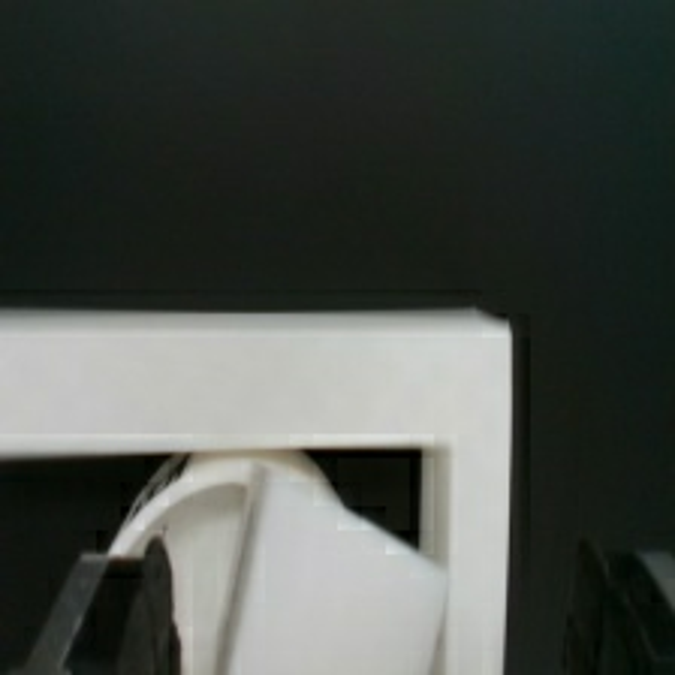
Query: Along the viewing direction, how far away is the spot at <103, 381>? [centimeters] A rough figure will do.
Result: 13 cm
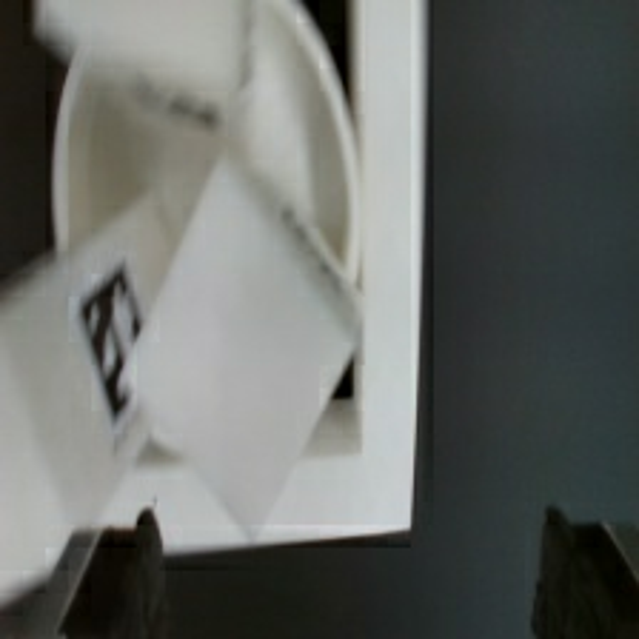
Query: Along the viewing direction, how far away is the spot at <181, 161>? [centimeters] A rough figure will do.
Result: 17 cm
